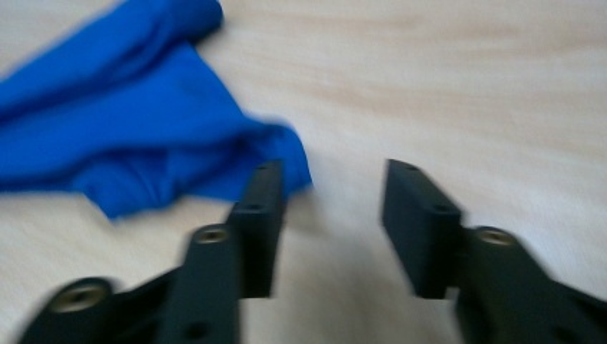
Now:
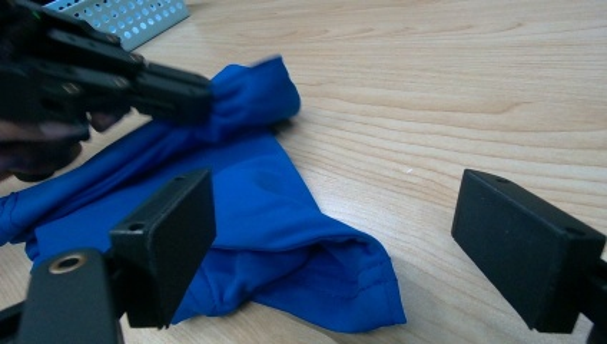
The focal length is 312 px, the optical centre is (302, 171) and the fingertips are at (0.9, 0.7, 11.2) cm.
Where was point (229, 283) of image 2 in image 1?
[163, 179]
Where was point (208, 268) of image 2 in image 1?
[142, 170]
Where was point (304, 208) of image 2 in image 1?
[227, 108]
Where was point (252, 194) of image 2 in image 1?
[177, 100]
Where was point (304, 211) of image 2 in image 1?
[227, 110]
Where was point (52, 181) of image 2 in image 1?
out of view
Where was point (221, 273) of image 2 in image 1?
[154, 172]
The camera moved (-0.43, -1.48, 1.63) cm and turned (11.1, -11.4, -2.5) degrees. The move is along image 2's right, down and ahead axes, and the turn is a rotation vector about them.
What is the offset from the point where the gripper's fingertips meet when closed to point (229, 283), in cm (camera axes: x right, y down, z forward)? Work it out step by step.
In image 1: (163, 179)
Lens distortion: small
Without the rotation = (163, 179) rotated by (-11.1, 11.4, 2.5) degrees = (229, 234)
Shift in y = 234 - 283 = -49 px
Pixels from centre = 234 - 171 = 63 px
Depth = (focal length * move down - pixels from centre * move ahead) / shift = (312 * (-1.48) - 63 * 1.63) / (-49) = (-461.76 - 102.69) / (-49) = -564.45 / (-49) = 11.5 cm
Right of the camera = (x - centre x) * depth / focal length = (229 - 302) * 11.5 / 312 = -2.7 cm
Down from the camera = (y - centre y) * depth / focal length = (283 - 171) * 11.5 / 312 = 4.1 cm
From the fingertips = (right, down, depth) - fingertips = (-2.7, 4.1, 11.5) - (0.9, 0.7, 11.2) = (-3.6, 3.4, 0.3) cm
Between the fingers? no
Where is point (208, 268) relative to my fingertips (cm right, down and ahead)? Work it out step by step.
In image 1: (142, 170)
Lens distortion: small
Without the rotation = (142, 170) rotated by (-11.1, 11.4, 2.5) degrees = (211, 224)
Shift in y = 224 - 268 = -44 px
Pixels from centre = 224 - 171 = 53 px
Depth = (focal length * move down - pixels from centre * move ahead) / shift = (312 * (-1.48) - 53 * 1.63) / (-44) = (-461.76 - 86.39) / (-44) = -548.15 / (-44) = 12.5 cm
Right of the camera = (x - centre x) * depth / focal length = (208 - 302) * 12.5 / 312 = -3.8 cm
Down from the camera = (y - centre y) * depth / focal length = (268 - 171) * 12.5 / 312 = 3.9 cm
From the fingertips = (right, down, depth) - fingertips = (-3.8, 3.9, 12.5) - (0.9, 0.7, 11.2) = (-4.7, 3.2, 1.3) cm
Between the fingers? no
